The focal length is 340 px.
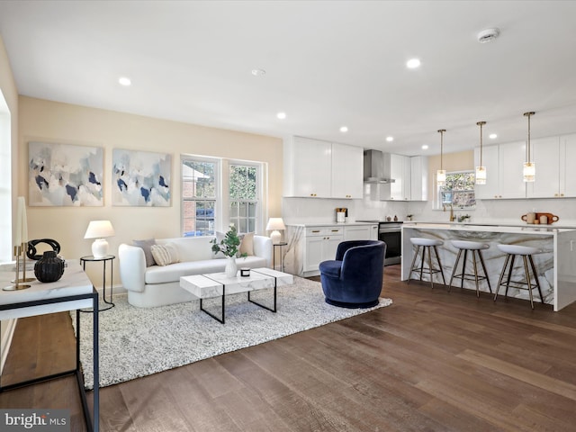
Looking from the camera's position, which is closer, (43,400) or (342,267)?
(43,400)

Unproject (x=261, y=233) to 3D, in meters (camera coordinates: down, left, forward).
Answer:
(0.32, 0.48, 6.21)

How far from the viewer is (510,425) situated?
188cm

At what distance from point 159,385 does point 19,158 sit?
3332 mm

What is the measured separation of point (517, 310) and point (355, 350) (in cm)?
244

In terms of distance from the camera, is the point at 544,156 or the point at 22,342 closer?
the point at 22,342

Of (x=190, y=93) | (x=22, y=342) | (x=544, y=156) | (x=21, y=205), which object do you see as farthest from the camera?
(x=544, y=156)

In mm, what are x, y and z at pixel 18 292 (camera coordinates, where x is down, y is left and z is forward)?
(359, 1257, 1587)

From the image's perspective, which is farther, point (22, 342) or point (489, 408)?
point (22, 342)

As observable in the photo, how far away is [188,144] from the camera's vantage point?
5.28 metres

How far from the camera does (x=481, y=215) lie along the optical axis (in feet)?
24.5

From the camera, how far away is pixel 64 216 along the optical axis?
4285mm

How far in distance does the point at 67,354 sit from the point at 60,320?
3.44 feet

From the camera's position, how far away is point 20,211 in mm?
1877

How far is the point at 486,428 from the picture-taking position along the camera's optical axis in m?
1.85

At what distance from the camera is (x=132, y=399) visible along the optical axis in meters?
2.13

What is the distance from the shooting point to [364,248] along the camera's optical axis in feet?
13.0

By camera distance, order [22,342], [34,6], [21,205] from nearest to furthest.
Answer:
[21,205]
[34,6]
[22,342]

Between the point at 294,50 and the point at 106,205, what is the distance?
326 cm

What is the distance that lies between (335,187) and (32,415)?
18.8 ft

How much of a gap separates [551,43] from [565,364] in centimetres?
254

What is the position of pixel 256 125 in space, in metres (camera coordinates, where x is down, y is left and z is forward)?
(-1.44, 0.51, 5.40)

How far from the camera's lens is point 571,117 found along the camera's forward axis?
4895 millimetres
